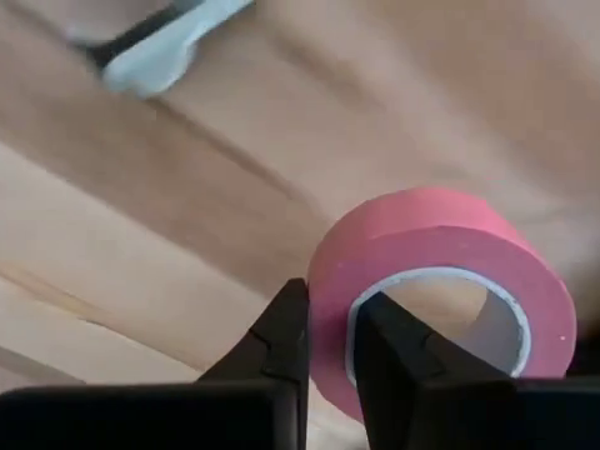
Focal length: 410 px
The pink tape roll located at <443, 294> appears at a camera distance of 18 cm.
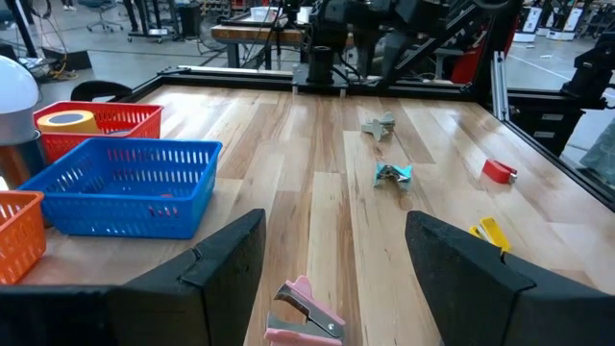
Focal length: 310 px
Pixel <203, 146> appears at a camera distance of 36 cm.
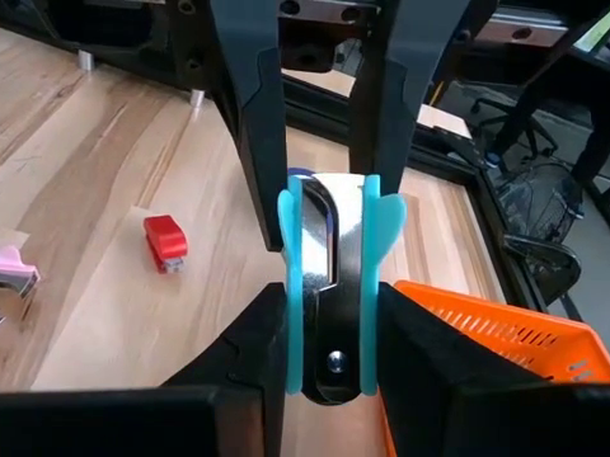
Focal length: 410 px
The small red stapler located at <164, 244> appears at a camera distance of 25 cm.
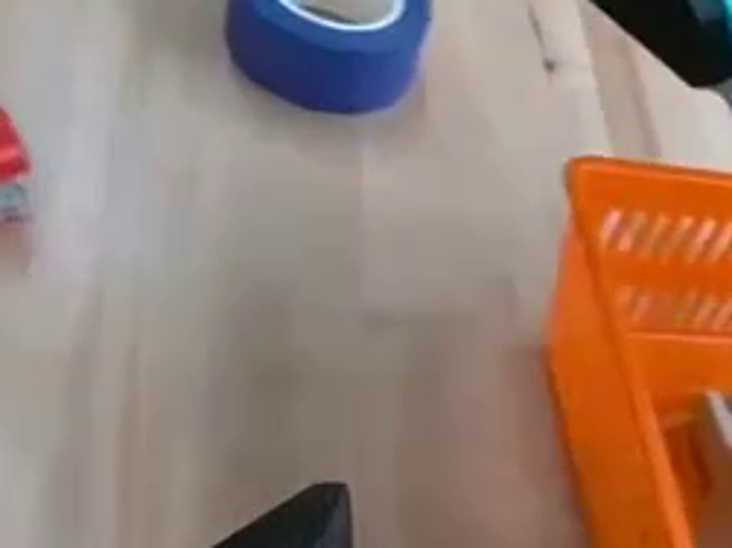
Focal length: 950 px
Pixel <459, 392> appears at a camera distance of 25 cm.
